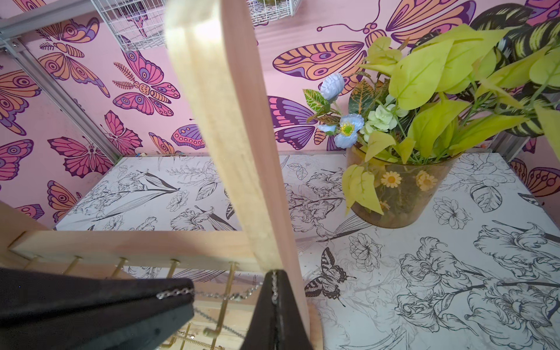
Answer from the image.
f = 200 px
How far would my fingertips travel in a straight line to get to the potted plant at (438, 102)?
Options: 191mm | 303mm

303mm

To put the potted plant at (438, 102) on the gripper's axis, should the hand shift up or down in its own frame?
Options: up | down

up

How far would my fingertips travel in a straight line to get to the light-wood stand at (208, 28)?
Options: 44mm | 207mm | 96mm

96mm

